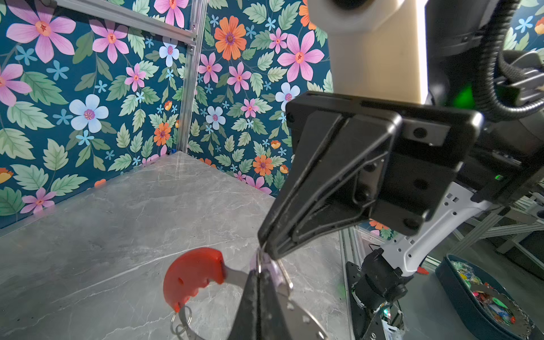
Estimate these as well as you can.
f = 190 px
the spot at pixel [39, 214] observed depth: 42.4 centimetres
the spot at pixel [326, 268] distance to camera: 54.8 centimetres
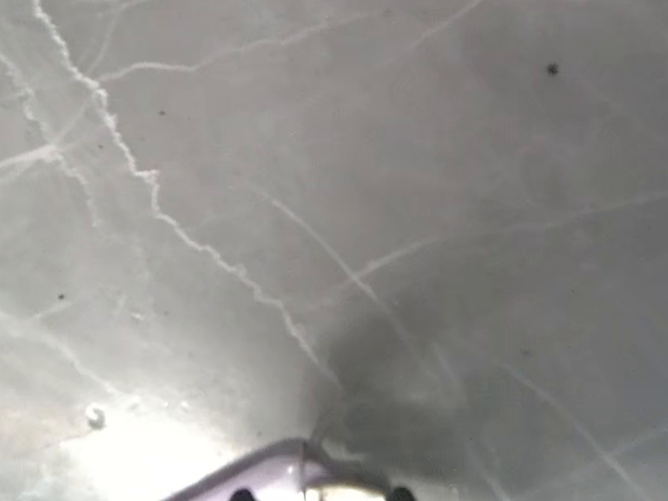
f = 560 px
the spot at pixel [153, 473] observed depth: 12.1 centimetres
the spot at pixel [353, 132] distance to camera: 10.7 centimetres
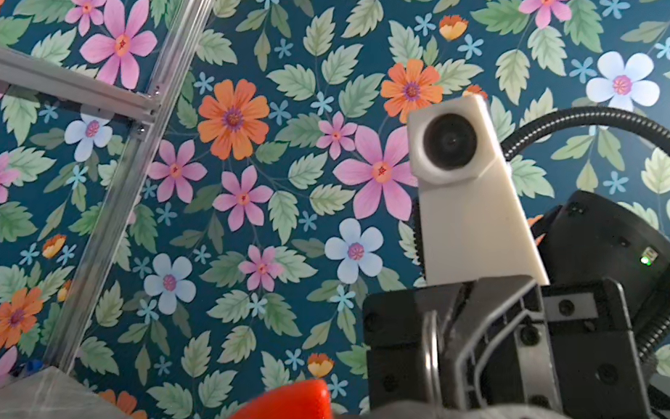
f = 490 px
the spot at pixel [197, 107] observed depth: 77.2 centimetres
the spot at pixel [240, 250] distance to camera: 76.3 centimetres
